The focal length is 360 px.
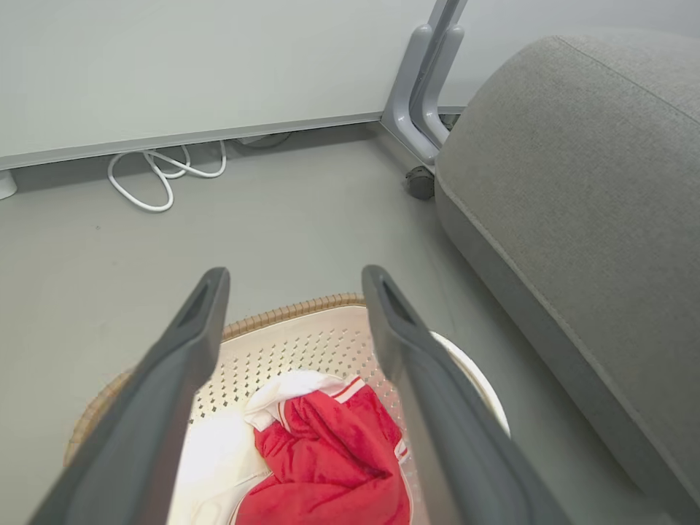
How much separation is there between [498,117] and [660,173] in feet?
0.587

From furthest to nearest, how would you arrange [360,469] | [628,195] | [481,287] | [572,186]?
1. [481,287]
2. [572,186]
3. [628,195]
4. [360,469]

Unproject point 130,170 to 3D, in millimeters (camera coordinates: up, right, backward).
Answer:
(153, -364, -547)

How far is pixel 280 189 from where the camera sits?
61.5cm

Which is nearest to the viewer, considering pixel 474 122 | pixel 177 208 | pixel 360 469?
pixel 360 469

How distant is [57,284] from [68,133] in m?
0.207

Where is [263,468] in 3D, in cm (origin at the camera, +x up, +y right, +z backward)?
(-20.4, -8.5, -34.6)

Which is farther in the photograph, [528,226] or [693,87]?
[528,226]

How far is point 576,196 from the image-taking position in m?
0.377

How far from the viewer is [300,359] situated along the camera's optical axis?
0.353m

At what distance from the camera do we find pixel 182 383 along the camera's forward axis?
69mm

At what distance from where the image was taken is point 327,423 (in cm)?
33.0

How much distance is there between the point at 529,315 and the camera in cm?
46.3

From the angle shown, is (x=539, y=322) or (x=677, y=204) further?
(x=539, y=322)

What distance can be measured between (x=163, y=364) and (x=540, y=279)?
0.439 metres

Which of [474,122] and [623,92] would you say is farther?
[474,122]

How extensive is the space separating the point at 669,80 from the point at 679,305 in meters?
0.203

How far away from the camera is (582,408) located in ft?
1.433

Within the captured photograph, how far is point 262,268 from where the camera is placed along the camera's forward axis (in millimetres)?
506

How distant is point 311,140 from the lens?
0.724 meters

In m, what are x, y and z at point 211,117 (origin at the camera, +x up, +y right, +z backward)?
(0.226, -0.215, -0.523)

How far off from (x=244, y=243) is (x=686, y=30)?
4.235 feet

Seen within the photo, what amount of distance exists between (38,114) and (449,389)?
0.567 meters
